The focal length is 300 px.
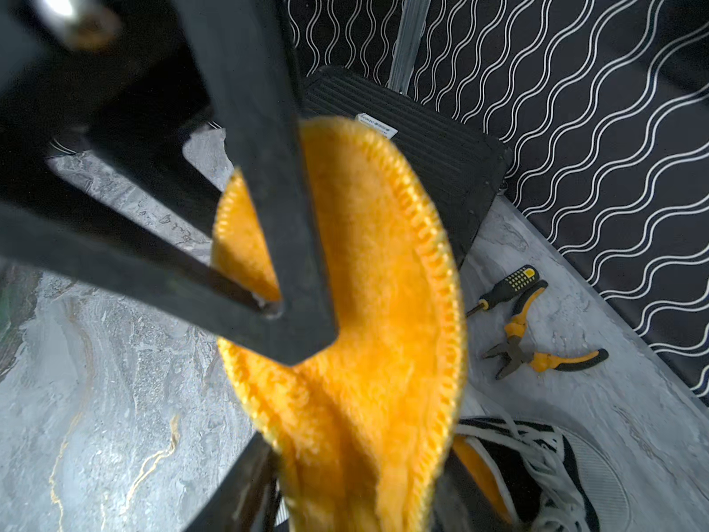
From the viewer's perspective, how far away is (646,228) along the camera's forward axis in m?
0.39

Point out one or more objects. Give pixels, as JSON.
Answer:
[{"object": "orange insole", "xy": [374, 276]}]

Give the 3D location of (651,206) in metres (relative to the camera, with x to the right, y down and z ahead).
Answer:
(0.374, -0.070, 0.382)

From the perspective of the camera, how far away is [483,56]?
523 mm

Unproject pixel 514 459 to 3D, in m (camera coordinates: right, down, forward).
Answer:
(0.133, 0.150, 0.254)

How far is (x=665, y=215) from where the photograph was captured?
0.37m

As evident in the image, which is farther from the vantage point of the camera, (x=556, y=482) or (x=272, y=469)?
(x=556, y=482)

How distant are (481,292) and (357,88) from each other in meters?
0.37

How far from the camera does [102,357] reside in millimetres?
305

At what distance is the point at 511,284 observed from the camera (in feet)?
1.31

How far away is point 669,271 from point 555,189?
0.17 m

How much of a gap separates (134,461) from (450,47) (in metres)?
0.75

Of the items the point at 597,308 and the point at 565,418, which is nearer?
the point at 565,418

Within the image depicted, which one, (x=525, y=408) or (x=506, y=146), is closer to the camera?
(x=525, y=408)

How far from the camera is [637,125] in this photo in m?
0.37

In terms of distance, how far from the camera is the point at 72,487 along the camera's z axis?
0.25 meters

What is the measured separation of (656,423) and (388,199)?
473mm

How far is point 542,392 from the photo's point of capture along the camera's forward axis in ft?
1.15
